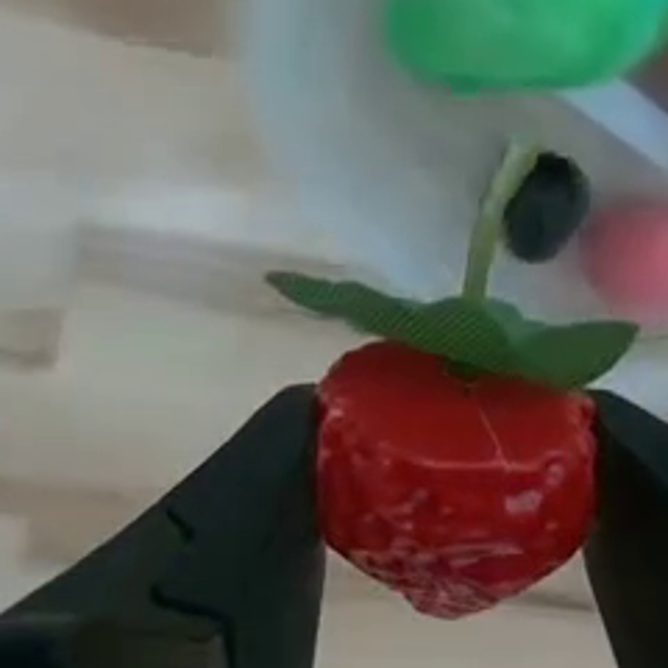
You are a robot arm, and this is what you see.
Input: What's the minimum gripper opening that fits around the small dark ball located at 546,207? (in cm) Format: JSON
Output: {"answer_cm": 1.8}
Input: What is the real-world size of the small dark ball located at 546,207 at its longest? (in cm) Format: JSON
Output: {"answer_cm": 2.8}
